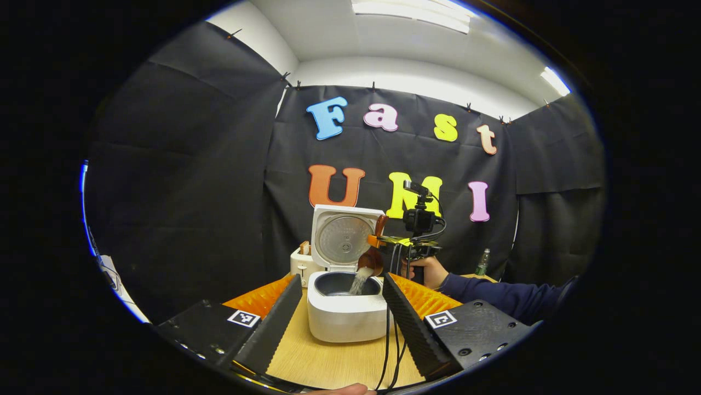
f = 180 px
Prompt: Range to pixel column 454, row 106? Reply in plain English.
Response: The distance between the camera and pixel column 454, row 106 comes out to 98 centimetres.

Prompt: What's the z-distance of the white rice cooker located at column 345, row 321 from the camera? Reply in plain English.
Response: Relative to the camera, the white rice cooker located at column 345, row 321 sits at a depth of 28 centimetres.

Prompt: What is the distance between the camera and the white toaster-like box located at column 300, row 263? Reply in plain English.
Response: By my estimate, the white toaster-like box located at column 300, row 263 is 61 centimetres from the camera.

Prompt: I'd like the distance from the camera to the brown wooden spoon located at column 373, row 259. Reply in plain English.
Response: The estimated depth of the brown wooden spoon located at column 373, row 259 from the camera is 35 centimetres.

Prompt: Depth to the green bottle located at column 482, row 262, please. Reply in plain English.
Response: The green bottle located at column 482, row 262 lies at roughly 66 centimetres from the camera.

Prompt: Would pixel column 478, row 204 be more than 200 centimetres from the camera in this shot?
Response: no

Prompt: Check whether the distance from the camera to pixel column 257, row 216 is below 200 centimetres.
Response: yes

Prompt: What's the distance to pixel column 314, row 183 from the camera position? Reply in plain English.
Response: The range from the camera to pixel column 314, row 183 is 97 centimetres.

